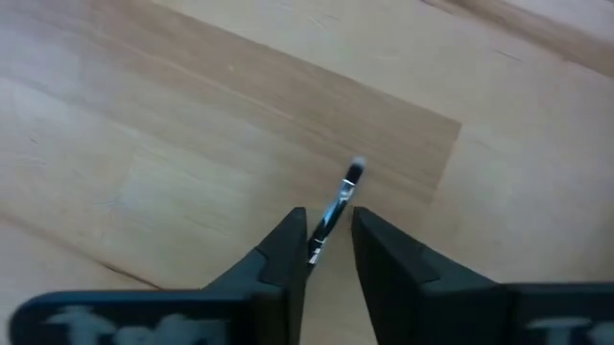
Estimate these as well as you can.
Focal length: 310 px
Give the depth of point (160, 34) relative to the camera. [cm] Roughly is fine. I'd estimate 10 centimetres.
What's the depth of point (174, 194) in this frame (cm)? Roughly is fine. It's 11 centimetres away.
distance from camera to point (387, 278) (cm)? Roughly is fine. Point (387, 278) sits about 7 centimetres away.
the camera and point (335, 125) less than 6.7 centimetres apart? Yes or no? no
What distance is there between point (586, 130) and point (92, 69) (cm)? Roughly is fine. 17 centimetres
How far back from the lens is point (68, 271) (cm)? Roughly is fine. 11 centimetres from the camera.
